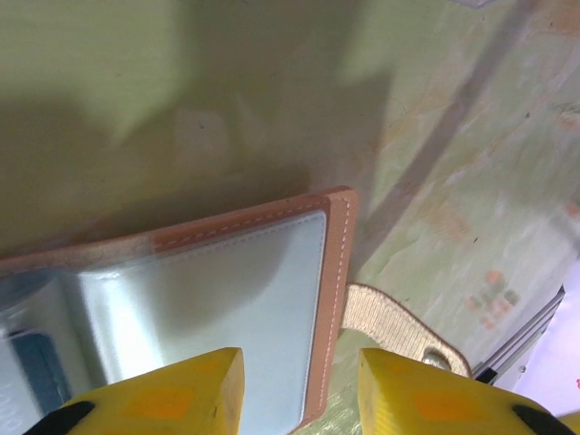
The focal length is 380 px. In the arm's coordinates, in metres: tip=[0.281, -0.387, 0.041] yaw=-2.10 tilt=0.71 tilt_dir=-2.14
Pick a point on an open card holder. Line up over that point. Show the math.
Open card holder: at (230, 284)
Where the gripper would land: (273, 318)
Gap right in the image ≈ -0.010 m
Gap up in the image ≈ 0.016 m
Image right, in the arm's axes = (cos(yaw), sin(yaw)) = (cos(-2.10), sin(-2.10)) = (-0.505, -0.863)
Image up, in the arm's axes = (-sin(yaw), cos(yaw)) = (0.863, -0.505)
Move = gap right × image right + gap up × image up = -0.010 × (-0.505, -0.863) + 0.016 × (0.863, -0.505) = (0.019, 0.001) m
Target = tip + move = (0.281, -0.387) + (0.019, 0.001) = (0.300, -0.386) m
Length of the move = √(0.019² + 0.001²) = 0.019 m
Lined up before moving (within 0.02 m)? 0.019 < 0.02, so yes
